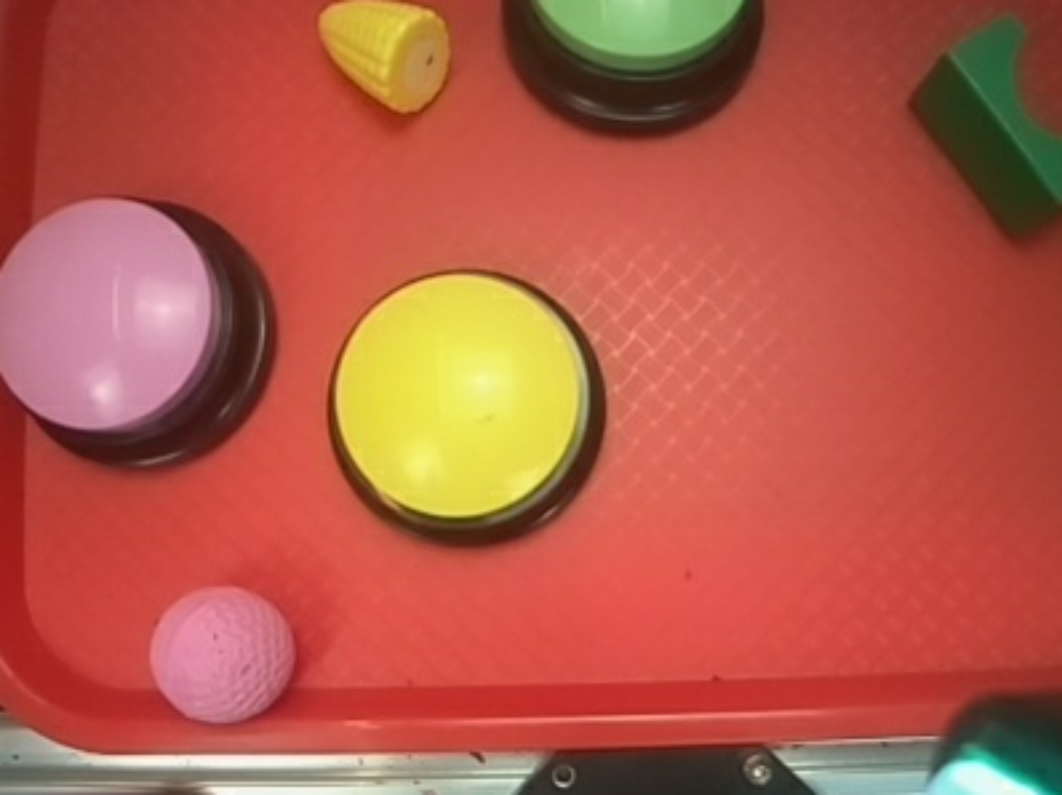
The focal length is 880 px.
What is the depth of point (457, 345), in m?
0.26
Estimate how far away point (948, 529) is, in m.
0.30
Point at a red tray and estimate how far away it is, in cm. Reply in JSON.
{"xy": [857, 596], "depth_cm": 29.4}
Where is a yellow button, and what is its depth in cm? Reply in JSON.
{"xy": [462, 398], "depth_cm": 25.4}
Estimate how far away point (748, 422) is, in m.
0.30
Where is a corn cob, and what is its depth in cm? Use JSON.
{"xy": [388, 54], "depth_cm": 26.8}
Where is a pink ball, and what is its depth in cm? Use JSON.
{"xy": [222, 654], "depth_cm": 24.9}
